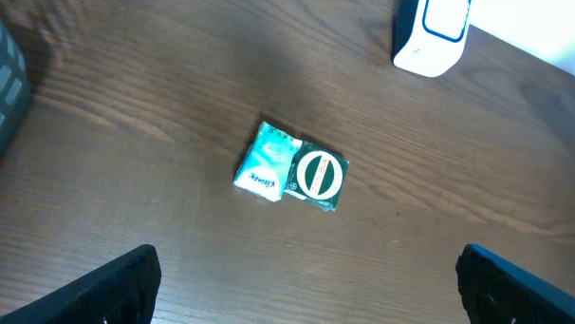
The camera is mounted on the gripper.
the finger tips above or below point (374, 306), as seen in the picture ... above
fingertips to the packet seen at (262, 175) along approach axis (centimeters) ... 21.3
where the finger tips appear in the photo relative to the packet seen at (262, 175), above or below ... below
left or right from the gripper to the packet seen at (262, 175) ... left
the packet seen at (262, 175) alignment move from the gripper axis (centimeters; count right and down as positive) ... (-4.7, 9.2)
